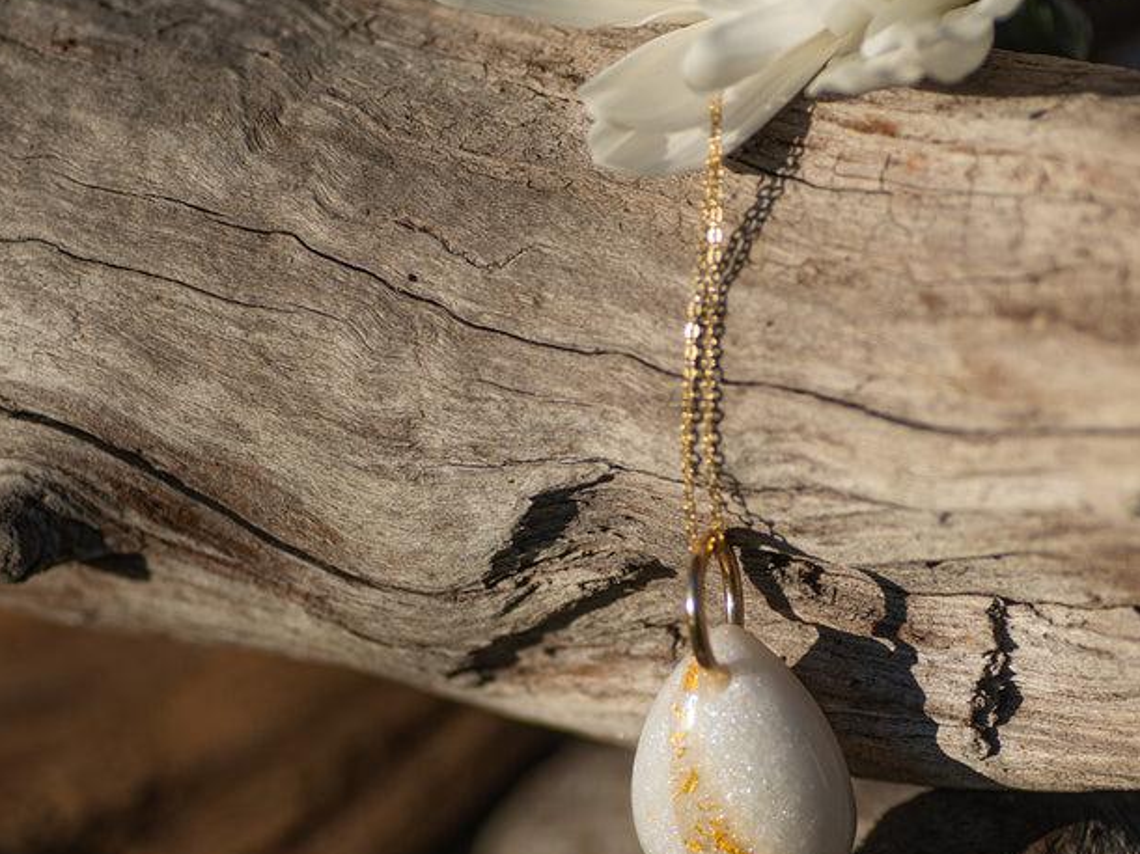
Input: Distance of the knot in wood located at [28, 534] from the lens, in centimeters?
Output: 16cm
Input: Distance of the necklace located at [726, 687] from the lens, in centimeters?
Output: 14cm
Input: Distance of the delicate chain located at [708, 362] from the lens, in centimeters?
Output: 14cm
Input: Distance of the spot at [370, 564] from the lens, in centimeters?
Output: 16cm
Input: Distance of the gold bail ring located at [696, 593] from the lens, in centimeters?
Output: 14cm
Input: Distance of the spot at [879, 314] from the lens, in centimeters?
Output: 14cm
